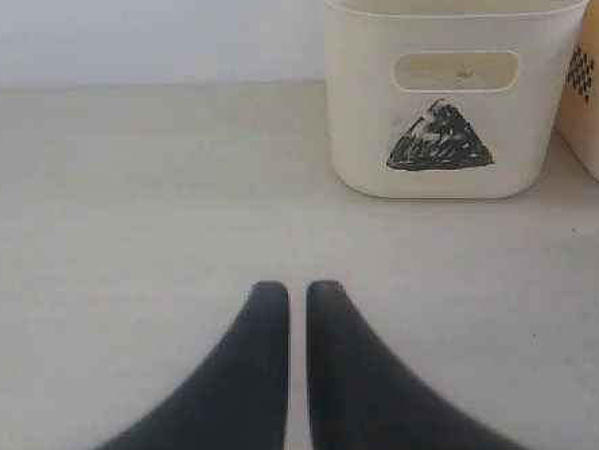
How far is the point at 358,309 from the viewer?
39.4cm

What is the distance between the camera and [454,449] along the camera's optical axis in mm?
66

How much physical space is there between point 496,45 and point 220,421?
377 mm

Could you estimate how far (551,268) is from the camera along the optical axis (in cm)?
42.4

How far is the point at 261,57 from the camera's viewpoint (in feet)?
2.208

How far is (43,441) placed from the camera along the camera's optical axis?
0.329 meters

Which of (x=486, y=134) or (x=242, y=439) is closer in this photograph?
(x=242, y=439)

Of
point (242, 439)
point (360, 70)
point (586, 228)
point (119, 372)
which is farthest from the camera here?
point (586, 228)

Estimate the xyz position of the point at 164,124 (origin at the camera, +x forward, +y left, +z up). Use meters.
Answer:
(0.611, 0.125, 0.093)

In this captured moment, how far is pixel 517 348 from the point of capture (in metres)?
0.370

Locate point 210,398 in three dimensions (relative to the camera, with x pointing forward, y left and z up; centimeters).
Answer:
(7.8, 1.0, -2.0)

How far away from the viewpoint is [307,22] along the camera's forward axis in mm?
650

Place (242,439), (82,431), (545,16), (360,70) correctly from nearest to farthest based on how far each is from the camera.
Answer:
(242,439)
(82,431)
(545,16)
(360,70)

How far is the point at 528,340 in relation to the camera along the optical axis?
0.374m

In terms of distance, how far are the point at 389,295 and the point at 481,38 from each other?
0.166 m

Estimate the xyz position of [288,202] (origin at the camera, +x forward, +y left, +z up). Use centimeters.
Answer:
(49.5, 0.8, 1.7)

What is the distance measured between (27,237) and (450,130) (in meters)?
0.302

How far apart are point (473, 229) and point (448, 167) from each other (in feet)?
0.151

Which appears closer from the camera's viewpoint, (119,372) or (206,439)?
(206,439)

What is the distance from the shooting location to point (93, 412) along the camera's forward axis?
342 millimetres

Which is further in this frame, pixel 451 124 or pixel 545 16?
pixel 451 124

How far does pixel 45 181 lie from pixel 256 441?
0.506 meters

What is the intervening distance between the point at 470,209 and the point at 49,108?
0.419 m
